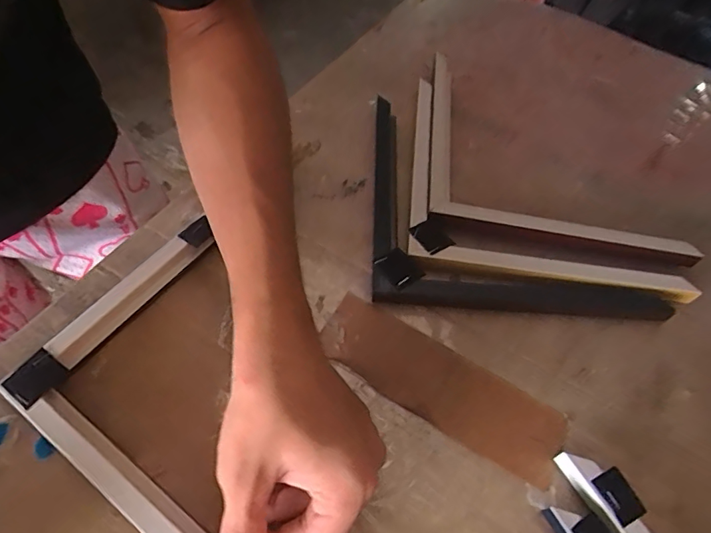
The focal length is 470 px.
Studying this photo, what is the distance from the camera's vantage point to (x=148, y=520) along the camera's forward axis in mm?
234

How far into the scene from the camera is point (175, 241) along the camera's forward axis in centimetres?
32.2

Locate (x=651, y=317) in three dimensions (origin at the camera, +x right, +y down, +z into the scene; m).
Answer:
(0.205, 0.035, 0.323)

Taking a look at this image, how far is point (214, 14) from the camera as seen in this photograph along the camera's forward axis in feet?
0.925

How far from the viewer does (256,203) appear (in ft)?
0.832

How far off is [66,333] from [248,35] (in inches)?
8.45

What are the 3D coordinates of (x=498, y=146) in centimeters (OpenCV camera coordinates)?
(13.2, -11.1, 43.4)

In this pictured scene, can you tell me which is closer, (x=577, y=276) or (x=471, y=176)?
(x=577, y=276)

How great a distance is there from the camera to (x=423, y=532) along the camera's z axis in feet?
0.850

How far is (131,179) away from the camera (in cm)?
48.6

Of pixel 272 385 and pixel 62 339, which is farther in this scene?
pixel 62 339

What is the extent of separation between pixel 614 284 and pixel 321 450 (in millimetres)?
241

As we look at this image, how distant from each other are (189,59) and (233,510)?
0.840 feet

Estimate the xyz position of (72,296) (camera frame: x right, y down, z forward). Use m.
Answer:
(-0.190, 0.020, 0.314)

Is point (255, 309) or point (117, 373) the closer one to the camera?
point (255, 309)

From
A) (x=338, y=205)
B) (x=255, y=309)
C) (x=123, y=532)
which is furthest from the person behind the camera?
(x=338, y=205)

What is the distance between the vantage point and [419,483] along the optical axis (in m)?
0.269

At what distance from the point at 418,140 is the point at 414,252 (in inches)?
4.71

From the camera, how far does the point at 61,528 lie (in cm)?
24.5

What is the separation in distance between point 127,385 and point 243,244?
5.04 inches

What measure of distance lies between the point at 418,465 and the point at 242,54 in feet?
0.874

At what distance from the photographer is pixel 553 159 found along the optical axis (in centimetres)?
44.6

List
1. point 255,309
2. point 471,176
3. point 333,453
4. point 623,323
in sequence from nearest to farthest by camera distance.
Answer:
point 333,453 → point 255,309 → point 623,323 → point 471,176
